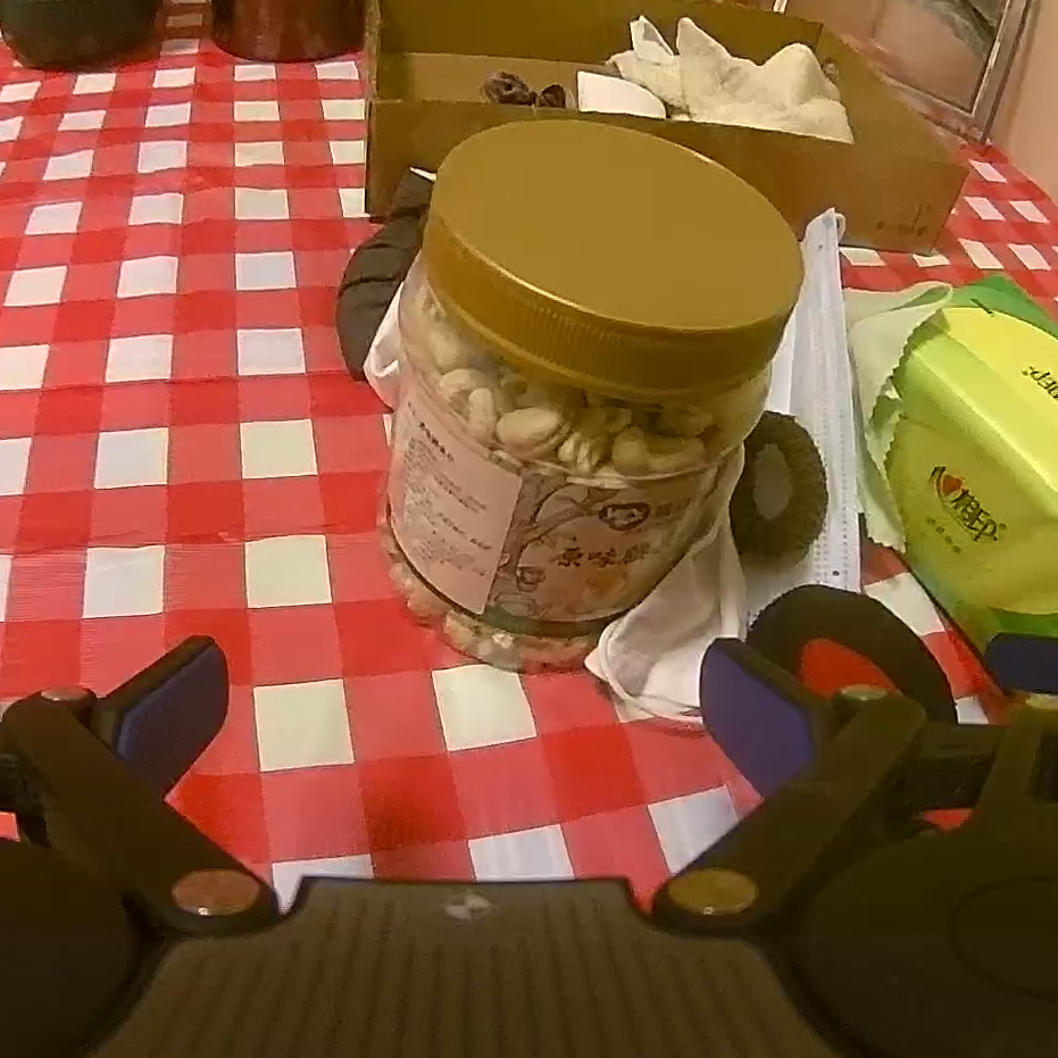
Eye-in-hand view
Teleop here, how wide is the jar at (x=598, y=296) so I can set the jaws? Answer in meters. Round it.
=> Best guess: 0.09 meters.
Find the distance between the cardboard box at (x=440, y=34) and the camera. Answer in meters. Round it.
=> 0.53 meters from the camera.
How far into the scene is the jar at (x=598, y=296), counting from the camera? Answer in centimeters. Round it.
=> Its depth is about 17 centimeters.
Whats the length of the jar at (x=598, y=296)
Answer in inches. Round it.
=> Approximately 6 inches.
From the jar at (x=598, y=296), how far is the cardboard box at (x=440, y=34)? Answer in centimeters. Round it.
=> About 44 centimeters, straight-line.
